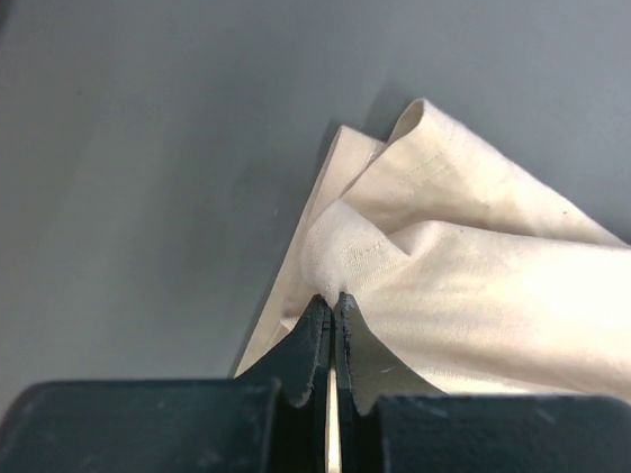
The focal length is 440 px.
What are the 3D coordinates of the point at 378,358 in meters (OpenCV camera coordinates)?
(0.013, 0.025, 0.088)

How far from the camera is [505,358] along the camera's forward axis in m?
0.187

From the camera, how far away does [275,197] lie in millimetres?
181

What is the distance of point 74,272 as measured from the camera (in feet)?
0.562

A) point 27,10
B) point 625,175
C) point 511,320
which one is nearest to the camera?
point 27,10

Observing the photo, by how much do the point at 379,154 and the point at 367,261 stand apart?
4.6 centimetres

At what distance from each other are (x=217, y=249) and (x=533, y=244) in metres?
0.132

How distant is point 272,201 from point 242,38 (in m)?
0.064

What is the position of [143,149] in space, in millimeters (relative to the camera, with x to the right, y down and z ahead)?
(-66, -33, 170)

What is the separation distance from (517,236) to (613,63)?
0.098 meters

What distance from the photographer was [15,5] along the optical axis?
158 millimetres

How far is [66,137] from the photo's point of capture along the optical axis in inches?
6.50

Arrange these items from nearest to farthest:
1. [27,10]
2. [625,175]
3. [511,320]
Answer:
[27,10], [511,320], [625,175]

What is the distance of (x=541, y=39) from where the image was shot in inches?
7.59

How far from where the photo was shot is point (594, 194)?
0.675 feet

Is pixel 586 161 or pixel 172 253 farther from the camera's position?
pixel 586 161

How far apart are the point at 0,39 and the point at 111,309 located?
103mm

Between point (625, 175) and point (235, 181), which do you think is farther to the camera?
point (625, 175)

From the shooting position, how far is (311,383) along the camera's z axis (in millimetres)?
75

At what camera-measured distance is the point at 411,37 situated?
0.183m

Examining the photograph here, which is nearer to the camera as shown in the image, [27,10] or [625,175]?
[27,10]

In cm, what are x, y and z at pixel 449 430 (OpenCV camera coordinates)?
(1.0, 1.4, 3.1)

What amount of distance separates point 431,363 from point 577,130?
128mm
